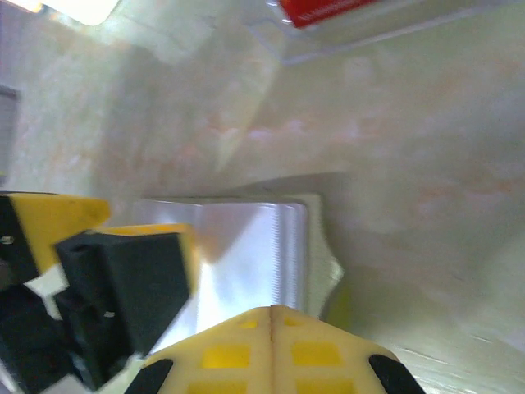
(1) how much do we shift the wrist sideways to center the fingers on the red credit card
[mm] Format: JSON Count right as positive.
Solution: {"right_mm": 17}
(2) Please tell me the depth of the red credit card as seen from the camera. [mm] Format: JSON
Solution: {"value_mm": 147}
(3) in the cam frame, jaws up or down toward the red credit card
Format: JSON
Solution: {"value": "up"}
